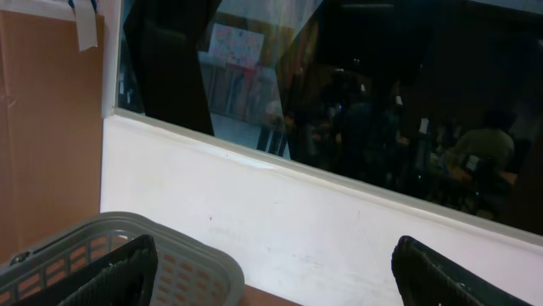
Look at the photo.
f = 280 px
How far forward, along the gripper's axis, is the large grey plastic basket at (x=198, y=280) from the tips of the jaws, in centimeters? 25.9 centimeters
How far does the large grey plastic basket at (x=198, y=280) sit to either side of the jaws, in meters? 0.129 meters to the left
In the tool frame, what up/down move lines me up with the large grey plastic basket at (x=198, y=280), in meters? 0.333 meters down
